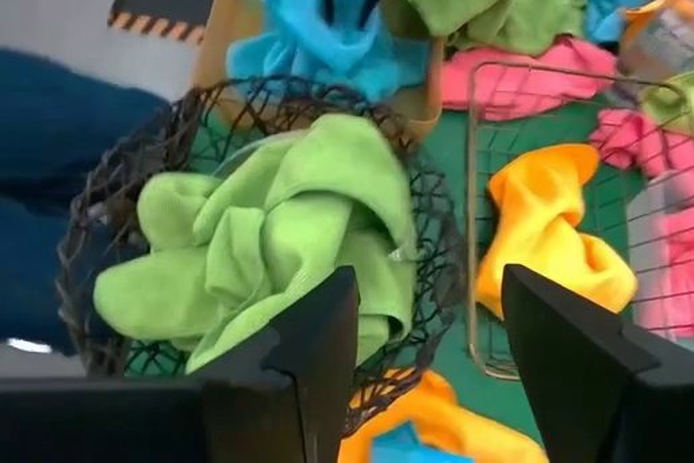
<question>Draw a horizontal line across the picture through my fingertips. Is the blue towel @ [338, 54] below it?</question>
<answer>No.</answer>
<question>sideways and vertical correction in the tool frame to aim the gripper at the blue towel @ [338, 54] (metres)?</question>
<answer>The gripper should go 0.056 m left and 0.054 m up.</answer>
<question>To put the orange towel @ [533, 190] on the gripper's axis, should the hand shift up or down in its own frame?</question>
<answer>The gripper should go down.</answer>
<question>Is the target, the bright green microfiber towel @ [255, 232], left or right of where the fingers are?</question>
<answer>Left.</answer>
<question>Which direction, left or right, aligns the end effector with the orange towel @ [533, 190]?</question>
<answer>Right for the orange towel @ [533, 190].</answer>
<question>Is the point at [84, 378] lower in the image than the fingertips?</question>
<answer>Yes.</answer>
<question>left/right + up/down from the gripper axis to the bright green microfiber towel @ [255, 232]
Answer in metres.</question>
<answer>It's 0.105 m left and 0.065 m down.</answer>
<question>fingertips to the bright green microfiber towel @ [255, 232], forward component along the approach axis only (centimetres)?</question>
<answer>About 19.6 cm, forward only.</answer>
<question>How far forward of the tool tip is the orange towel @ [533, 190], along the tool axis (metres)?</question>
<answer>Around 0.350 m to go.</answer>
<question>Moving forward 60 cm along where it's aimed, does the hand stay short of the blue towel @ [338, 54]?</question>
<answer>No</answer>
